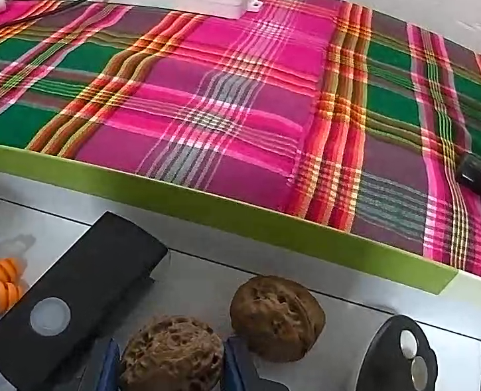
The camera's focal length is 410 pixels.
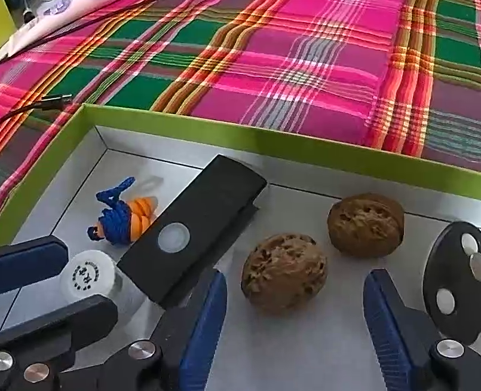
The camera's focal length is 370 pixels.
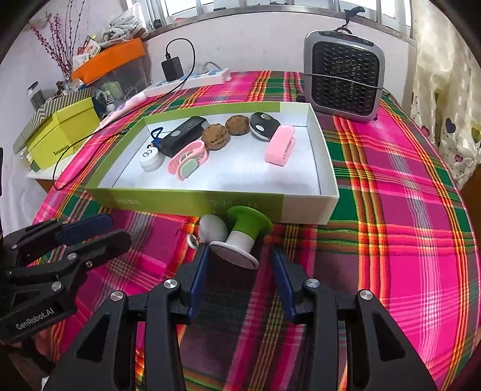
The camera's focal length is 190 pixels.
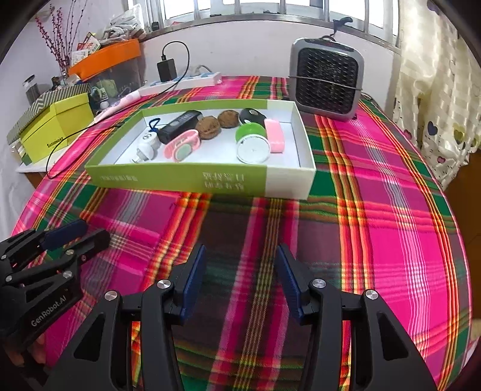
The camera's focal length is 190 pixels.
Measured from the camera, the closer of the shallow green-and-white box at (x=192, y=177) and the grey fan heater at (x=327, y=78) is the shallow green-and-white box.
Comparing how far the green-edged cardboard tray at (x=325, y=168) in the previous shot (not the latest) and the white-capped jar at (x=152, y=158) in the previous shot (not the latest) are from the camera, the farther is the white-capped jar.
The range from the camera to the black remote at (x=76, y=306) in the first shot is 11.0 cm.
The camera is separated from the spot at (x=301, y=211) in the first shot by 17.3 cm.
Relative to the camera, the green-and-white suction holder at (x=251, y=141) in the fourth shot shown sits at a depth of 16.6 cm.
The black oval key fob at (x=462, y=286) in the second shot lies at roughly 10.9 cm from the camera.
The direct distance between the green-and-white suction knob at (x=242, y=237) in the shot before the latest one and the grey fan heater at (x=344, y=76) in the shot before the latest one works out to 23.7 cm.
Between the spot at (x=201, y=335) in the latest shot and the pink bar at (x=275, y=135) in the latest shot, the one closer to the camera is the spot at (x=201, y=335) in the latest shot.
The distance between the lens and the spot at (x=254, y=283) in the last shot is 11.5 cm.
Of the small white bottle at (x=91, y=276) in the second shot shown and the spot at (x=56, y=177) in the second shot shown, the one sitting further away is the spot at (x=56, y=177) in the second shot shown.
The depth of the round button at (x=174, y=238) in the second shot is 13.7 cm.
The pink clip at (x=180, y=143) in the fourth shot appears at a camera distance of 19.1 cm.
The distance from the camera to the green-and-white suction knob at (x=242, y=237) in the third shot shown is 11.3 cm.
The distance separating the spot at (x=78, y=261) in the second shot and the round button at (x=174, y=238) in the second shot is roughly 4.5 cm.
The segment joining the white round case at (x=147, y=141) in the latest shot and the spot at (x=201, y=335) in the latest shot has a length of 21.4 cm.
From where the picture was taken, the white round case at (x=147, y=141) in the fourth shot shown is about 20.2 cm away.
